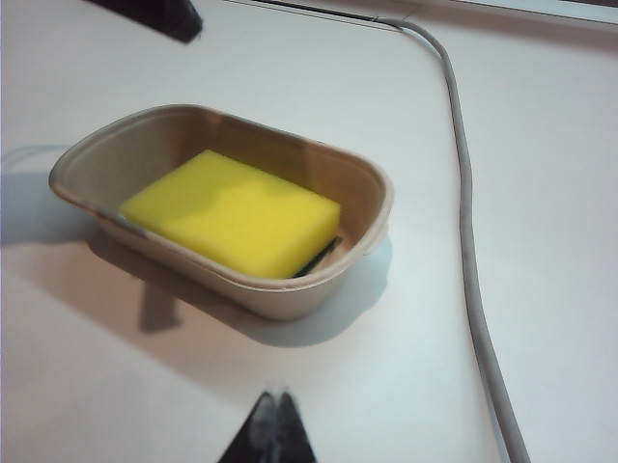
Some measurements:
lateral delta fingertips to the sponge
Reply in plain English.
I need to move sideways to line up with the sponge, and the move is 3.4 centimeters to the left.
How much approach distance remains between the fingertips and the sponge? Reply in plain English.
Ignoring sideways offset, the sponge is ahead of the fingertips along the approach axis by 14.6 centimeters.
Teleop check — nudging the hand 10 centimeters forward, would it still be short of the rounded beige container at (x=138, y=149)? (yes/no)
Yes
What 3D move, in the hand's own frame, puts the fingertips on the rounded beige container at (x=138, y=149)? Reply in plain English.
The TCP reaches the rounded beige container at (x=138, y=149) after a tool-frame translation of 11.1 centimeters to the left, 2.4 centimeters down and 20.9 centimeters forward.
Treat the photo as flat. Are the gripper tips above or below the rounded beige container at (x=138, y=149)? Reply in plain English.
In the photo, the gripper tips are below the rounded beige container at (x=138, y=149).
